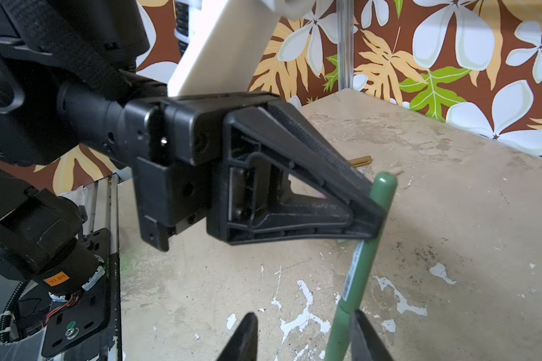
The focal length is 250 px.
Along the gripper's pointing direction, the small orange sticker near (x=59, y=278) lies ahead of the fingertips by 18 cm.
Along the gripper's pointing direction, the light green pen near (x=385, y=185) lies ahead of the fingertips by 4 cm.
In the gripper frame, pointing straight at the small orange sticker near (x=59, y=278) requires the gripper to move down.
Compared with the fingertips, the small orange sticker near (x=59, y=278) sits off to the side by 32 cm to the left.
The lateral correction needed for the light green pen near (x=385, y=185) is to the right.
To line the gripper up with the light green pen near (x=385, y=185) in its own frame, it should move 4 cm to the right and 4 cm up.
